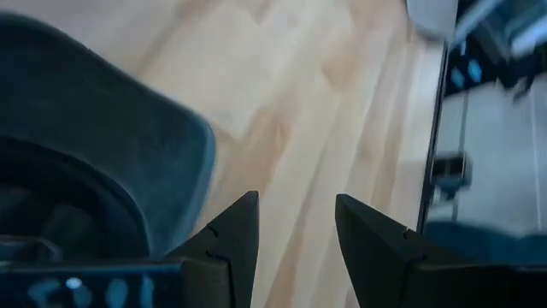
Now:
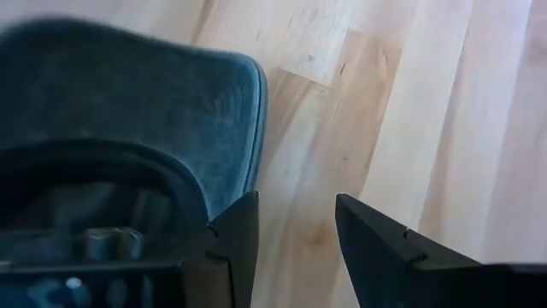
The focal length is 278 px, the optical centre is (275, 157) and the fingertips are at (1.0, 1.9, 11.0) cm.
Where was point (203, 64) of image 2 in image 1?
[160, 108]
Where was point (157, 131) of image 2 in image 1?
[102, 154]
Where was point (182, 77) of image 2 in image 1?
[137, 112]
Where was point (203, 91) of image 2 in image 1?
[155, 130]
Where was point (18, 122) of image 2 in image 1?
out of view
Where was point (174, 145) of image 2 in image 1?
[118, 171]
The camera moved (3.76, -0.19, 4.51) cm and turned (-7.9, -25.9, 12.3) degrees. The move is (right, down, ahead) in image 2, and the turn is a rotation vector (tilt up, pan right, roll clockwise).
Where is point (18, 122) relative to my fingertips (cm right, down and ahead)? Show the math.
Same point in image 1: out of view, so can't triangulate
Estimated depth ~ 14.2 cm
Right of the camera ~ -13.3 cm
Down from the camera ~ -1.8 cm
From the fingertips = (right, down, depth) - fingertips = (-13.3, -1.8, 14.2) - (1.0, 1.9, 11.0) = (-14.3, -3.7, 3.2) cm
Between the fingers? no
